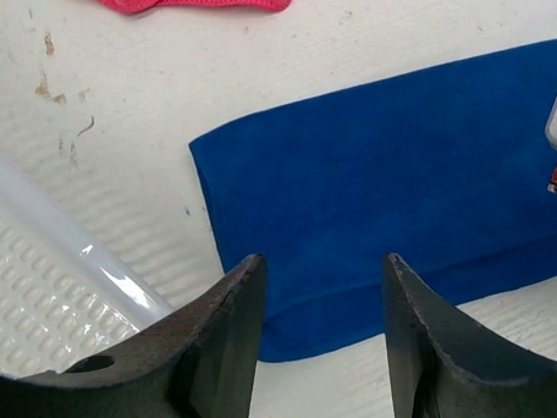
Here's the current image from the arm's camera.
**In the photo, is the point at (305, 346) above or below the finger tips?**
below

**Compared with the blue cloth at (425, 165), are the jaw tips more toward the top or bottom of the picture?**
bottom

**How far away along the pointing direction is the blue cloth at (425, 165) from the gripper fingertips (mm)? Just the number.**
141

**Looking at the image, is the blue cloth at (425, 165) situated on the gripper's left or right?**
right

